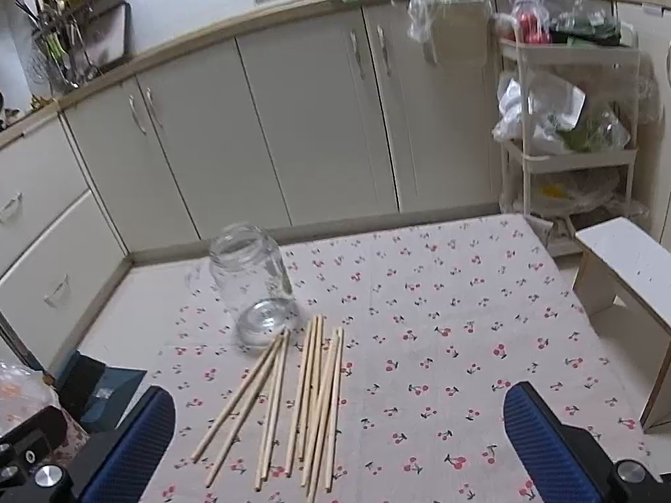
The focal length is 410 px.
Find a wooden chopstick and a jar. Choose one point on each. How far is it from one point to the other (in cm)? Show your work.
Wooden chopstick: pixel (269, 352), depth ≈ 45.7 cm
Jar: pixel (247, 265), depth ≈ 42.5 cm
Difference across the image ≈ 10.0 cm
Depth difference = 45.7 - 42.5 = 3.2 cm
Total distance = √(difference across the image² + depth difference²) = √(10.0² + 3.2²) = 10.5 cm
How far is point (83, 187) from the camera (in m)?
1.300
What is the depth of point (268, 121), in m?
1.168
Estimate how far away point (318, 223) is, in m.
1.394
